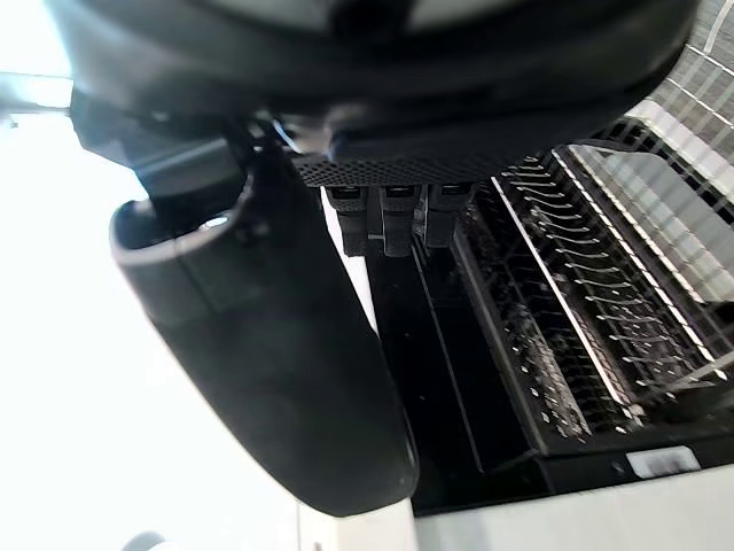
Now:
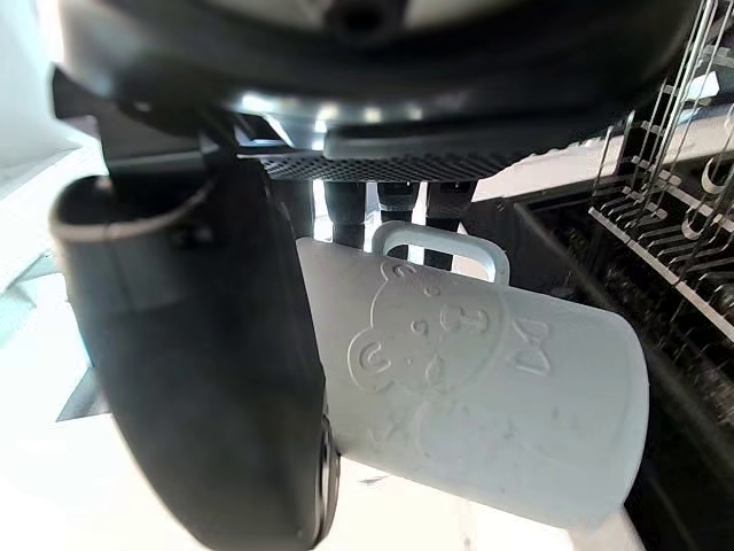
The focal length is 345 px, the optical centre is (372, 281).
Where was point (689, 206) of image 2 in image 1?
hidden
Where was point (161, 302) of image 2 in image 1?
on the gripper
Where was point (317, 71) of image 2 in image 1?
on the gripper
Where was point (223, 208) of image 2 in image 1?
on the gripper
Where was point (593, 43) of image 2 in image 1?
on the gripper
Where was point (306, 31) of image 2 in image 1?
on the gripper
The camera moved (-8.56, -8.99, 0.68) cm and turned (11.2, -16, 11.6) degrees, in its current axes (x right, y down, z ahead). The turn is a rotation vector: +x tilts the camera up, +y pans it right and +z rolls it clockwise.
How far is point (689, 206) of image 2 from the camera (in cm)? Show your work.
Same point in image 1: hidden, so can't triangulate
Depth ≈ 43.7 cm
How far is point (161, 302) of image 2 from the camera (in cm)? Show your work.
Same point in image 1: it moves with the camera, so can't triangulate
Depth ≈ 4.4 cm
